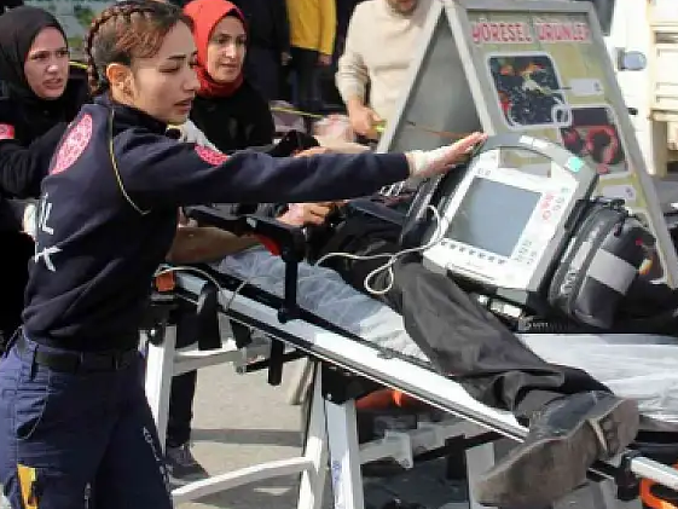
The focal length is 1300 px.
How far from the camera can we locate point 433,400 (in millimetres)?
3026

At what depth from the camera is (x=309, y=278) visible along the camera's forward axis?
147 inches

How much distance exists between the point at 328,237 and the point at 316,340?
651mm

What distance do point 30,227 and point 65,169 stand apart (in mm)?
550

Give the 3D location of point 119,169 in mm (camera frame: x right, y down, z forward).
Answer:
(-488, -189, 2922)

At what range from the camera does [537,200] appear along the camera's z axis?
3336 millimetres

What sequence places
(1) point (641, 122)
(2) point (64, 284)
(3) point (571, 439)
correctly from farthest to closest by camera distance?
(1) point (641, 122), (2) point (64, 284), (3) point (571, 439)

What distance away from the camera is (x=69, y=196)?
2995 millimetres

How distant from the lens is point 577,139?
462 centimetres

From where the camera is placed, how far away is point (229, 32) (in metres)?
4.36

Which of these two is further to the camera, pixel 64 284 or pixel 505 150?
pixel 505 150

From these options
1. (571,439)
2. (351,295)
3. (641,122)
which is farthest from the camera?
(641,122)

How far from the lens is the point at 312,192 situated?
299 centimetres

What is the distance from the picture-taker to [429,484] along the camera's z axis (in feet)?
14.9

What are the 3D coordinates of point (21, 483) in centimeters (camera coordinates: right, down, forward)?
(-73, 52, 303)

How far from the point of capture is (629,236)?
3.17 metres

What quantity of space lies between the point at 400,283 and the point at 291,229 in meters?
0.35

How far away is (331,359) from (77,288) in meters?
0.69

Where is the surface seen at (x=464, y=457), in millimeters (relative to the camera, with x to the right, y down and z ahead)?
(396, 639, 4116)

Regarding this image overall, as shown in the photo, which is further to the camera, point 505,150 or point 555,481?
point 505,150

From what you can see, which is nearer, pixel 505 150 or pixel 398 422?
pixel 505 150

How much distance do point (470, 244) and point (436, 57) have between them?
131cm

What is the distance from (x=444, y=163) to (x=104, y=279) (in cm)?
88
